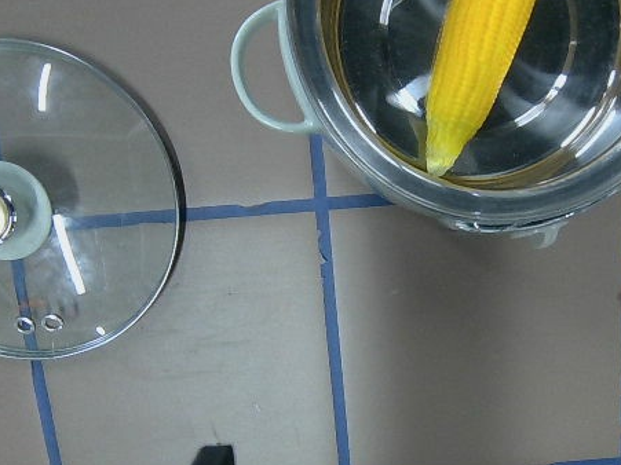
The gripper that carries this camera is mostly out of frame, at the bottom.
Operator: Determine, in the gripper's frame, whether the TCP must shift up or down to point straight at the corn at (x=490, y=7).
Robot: up
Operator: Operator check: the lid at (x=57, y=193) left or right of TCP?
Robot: left
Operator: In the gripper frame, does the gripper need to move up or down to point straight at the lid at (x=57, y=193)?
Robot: up
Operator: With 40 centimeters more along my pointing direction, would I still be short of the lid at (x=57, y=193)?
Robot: nope
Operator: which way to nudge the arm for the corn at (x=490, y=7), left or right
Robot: right
